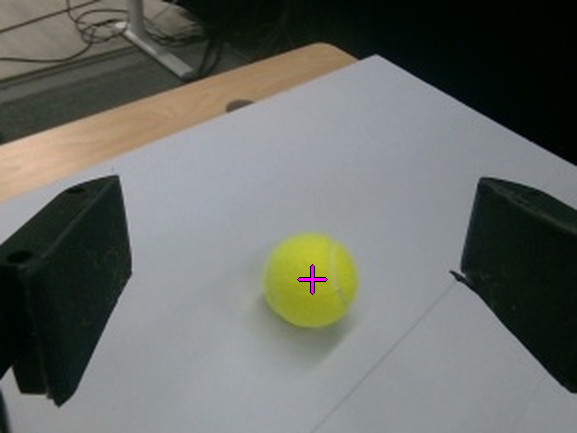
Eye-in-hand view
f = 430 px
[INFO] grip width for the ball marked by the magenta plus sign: 6.4 cm
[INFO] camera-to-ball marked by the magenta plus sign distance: 28.1 cm
